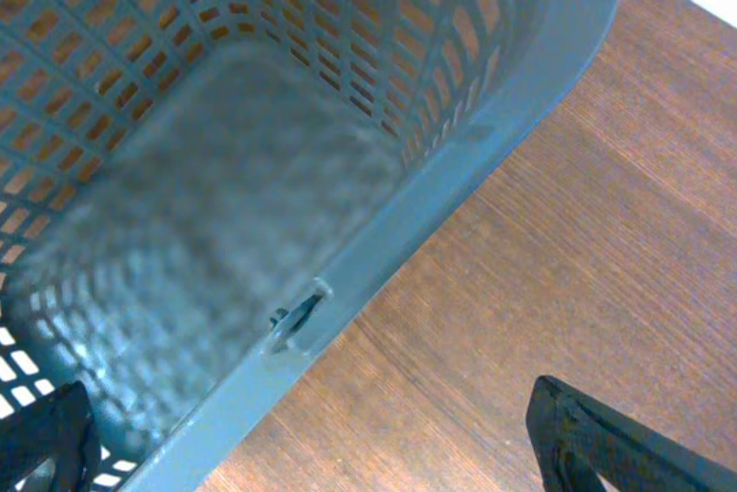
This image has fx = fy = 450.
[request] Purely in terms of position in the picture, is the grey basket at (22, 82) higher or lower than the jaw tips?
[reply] Higher.
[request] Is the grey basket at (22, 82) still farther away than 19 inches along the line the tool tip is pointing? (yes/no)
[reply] No.
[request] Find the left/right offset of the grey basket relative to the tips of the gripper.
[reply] Left: 7.6 inches.
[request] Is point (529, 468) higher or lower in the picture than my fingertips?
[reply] Lower.
